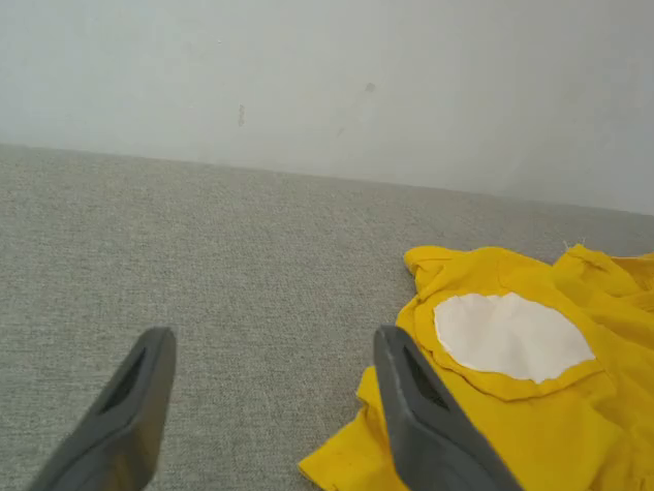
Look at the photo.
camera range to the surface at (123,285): 24 centimetres
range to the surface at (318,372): 22 centimetres
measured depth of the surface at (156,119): 50 centimetres
